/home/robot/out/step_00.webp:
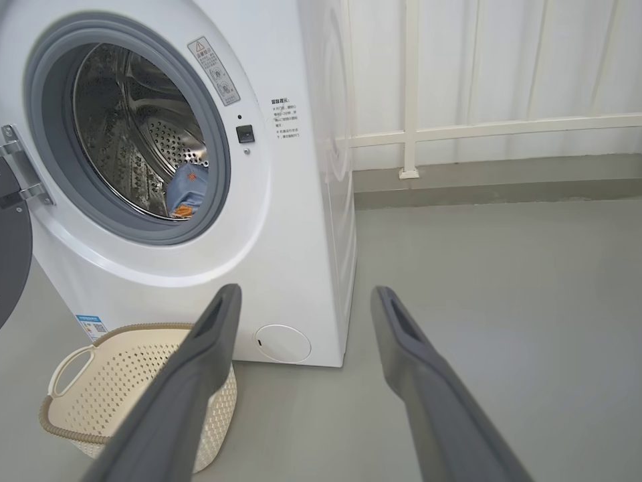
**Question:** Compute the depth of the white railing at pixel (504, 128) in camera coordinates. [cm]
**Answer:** roughly 110.9 cm

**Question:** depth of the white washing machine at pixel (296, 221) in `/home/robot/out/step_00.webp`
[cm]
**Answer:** roughly 46.7 cm

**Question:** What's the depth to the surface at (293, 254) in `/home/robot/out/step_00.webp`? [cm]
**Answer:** roughly 49.7 cm

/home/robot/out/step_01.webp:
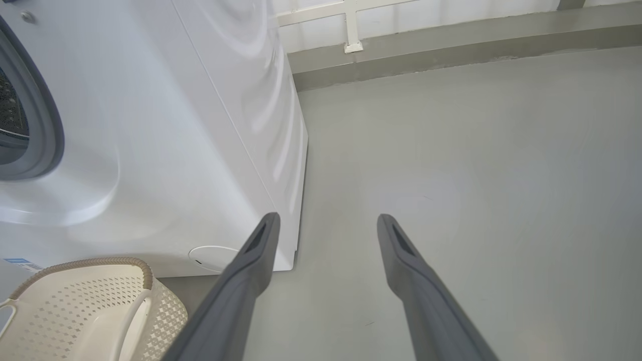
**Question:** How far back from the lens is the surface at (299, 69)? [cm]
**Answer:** roughly 91.4 cm

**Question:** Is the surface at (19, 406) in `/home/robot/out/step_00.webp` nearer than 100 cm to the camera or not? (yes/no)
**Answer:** yes

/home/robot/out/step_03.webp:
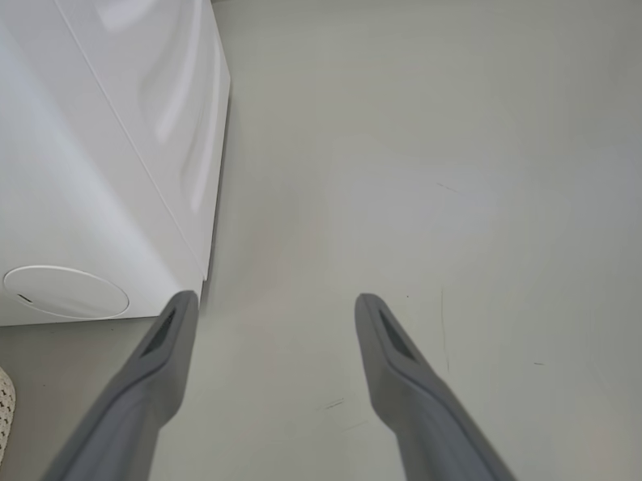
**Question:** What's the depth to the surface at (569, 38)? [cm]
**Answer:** roughly 61.3 cm

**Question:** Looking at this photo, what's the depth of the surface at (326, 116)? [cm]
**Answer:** roughly 56.5 cm

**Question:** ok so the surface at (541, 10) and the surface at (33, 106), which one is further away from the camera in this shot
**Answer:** the surface at (541, 10)

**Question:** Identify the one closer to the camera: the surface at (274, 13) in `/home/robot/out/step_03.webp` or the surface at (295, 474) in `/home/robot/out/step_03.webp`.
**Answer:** the surface at (295, 474) in `/home/robot/out/step_03.webp`

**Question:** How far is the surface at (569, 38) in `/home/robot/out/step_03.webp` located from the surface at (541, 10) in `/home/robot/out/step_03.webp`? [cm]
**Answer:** roughly 8.8 cm

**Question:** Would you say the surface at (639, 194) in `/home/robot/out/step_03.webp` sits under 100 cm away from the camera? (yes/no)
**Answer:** yes

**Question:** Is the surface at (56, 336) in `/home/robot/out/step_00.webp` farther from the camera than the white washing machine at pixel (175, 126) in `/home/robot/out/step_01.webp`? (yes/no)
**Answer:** yes

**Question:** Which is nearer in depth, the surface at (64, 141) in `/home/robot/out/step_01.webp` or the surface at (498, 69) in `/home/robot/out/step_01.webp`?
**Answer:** the surface at (64, 141) in `/home/robot/out/step_01.webp`

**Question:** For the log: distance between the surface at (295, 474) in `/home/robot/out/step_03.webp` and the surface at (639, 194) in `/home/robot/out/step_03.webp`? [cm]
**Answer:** roughly 43.6 cm

